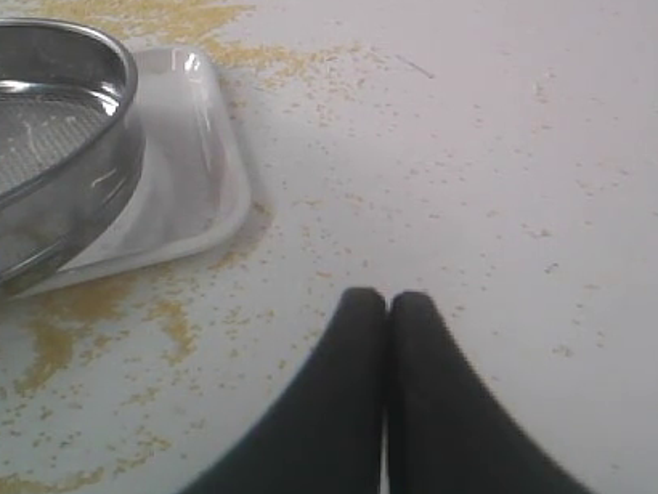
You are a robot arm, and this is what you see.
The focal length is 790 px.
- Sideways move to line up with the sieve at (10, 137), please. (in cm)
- left by 20.2 centimeters
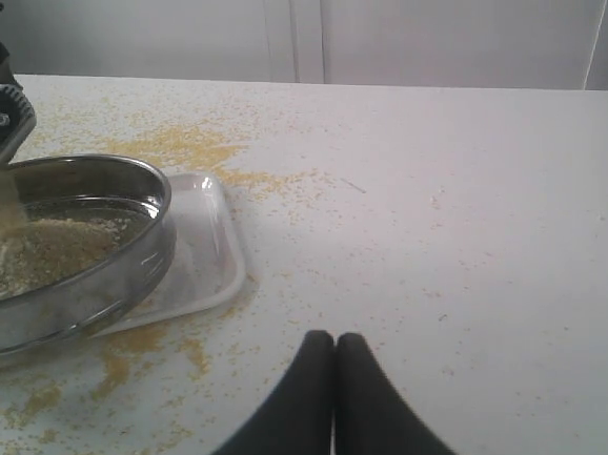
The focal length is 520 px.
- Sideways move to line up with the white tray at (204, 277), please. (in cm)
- left by 9.5 centimeters
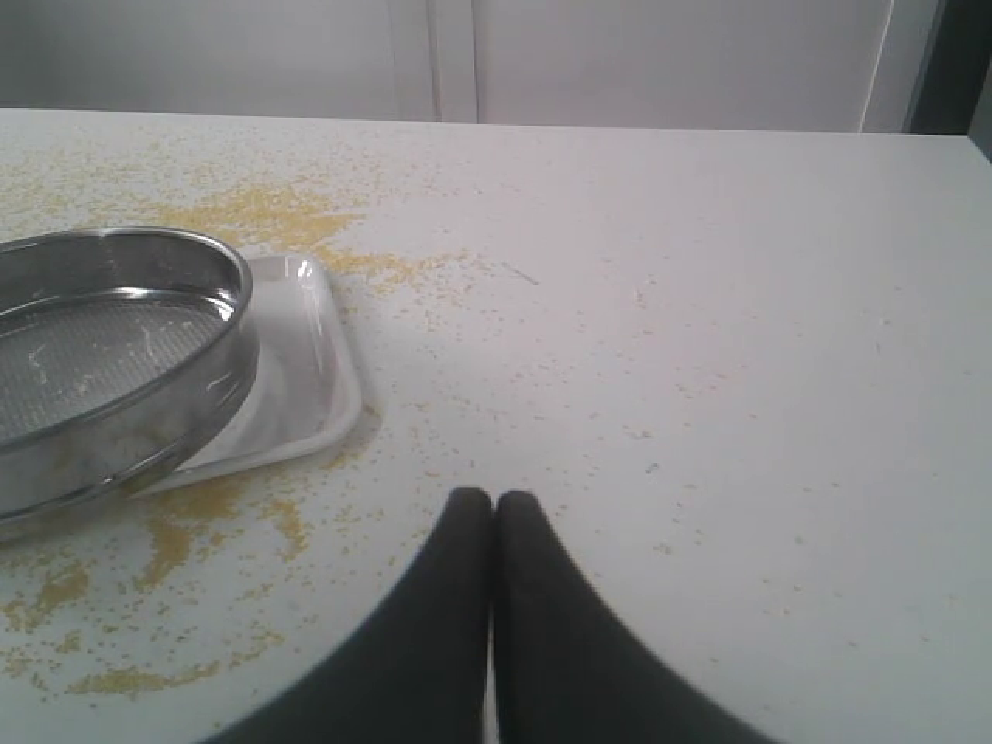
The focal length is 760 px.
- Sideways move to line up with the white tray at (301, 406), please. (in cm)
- left by 9.5 centimeters
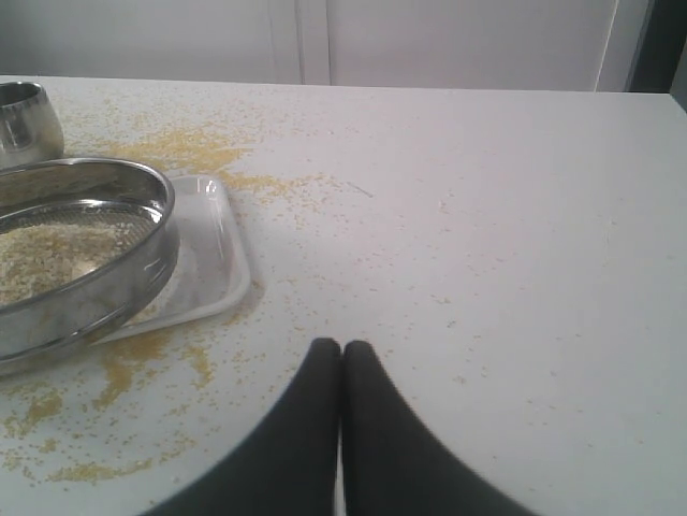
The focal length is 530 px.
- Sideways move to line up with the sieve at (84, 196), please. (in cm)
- left by 21.4 centimeters
